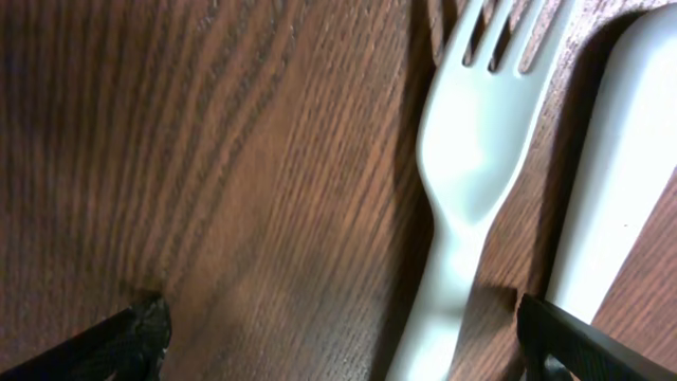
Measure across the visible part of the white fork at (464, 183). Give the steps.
Actual span: about 2.1 cm
Endpoints: (419, 169), (505, 197)
Span in pixels = sqrt((505 - 419)^2 + (197 - 169)^2) = 90 px
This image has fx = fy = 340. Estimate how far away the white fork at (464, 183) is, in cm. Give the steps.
Distance = focal length * actual span / span in pixels = 340 * 2.1 / 90 = 7.9 cm
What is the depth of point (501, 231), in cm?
9.0
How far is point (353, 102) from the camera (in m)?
0.08
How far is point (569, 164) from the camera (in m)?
0.08
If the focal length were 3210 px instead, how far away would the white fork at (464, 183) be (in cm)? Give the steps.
Distance = focal length * actual span / span in pixels = 3210 * 2.1 / 90 = 74.9 cm
